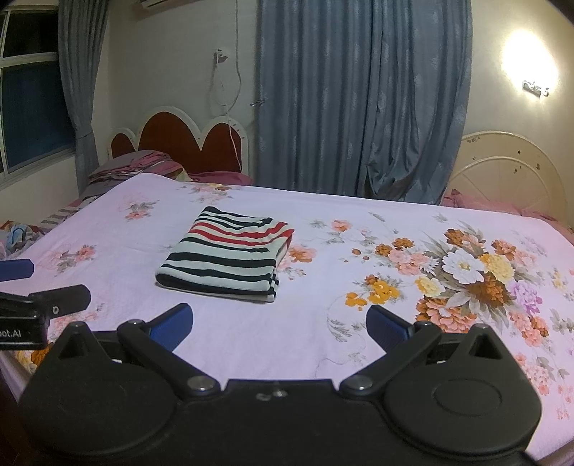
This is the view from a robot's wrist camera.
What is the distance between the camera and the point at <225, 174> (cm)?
191.5 centimeters
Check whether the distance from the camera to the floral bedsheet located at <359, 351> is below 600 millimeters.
Yes
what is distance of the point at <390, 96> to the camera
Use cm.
144.3 centimeters
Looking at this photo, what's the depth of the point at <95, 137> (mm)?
1804 millimeters
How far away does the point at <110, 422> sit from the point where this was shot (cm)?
3.8 centimeters
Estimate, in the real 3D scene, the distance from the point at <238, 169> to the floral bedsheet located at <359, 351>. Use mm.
1792 millimeters
